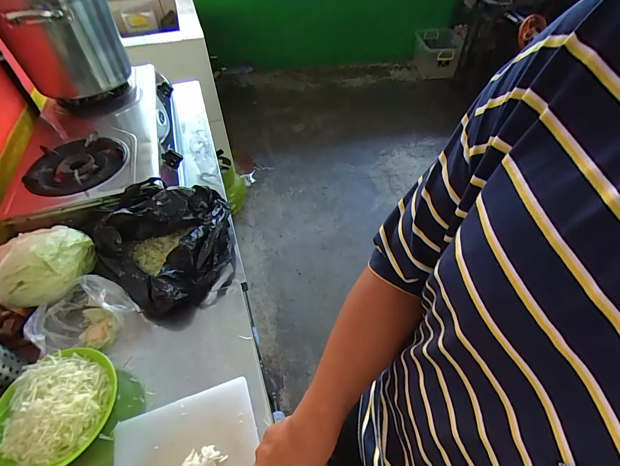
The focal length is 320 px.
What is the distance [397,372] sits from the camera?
1.230 feet

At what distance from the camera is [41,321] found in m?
0.552

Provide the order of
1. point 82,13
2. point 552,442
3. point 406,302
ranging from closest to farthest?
1. point 552,442
2. point 406,302
3. point 82,13

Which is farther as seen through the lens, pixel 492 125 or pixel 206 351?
pixel 206 351

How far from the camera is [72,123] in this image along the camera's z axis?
94.5 centimetres

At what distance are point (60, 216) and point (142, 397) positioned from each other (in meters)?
0.440

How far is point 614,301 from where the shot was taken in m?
0.167

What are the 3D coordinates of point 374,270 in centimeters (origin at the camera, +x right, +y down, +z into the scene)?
(7.7, 4.4, 38.6)

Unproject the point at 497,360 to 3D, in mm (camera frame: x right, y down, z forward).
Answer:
(129, 87, 223)

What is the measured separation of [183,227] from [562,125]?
26.91 inches

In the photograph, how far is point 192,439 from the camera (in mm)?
489

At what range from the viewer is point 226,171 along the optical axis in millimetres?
1638

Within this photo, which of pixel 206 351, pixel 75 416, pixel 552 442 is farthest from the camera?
pixel 206 351

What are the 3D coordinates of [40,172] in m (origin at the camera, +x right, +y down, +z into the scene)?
(-0.593, -0.134, 0.714)

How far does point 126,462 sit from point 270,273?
1123 millimetres

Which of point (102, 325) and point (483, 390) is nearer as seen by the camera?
point (483, 390)

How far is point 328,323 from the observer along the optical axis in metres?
1.428

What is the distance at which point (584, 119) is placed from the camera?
0.635 feet

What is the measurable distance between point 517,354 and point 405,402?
169 millimetres

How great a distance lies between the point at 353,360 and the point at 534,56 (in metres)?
0.324

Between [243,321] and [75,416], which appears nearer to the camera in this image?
[75,416]

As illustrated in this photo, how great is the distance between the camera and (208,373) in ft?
1.837

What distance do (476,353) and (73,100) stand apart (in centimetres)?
115.3
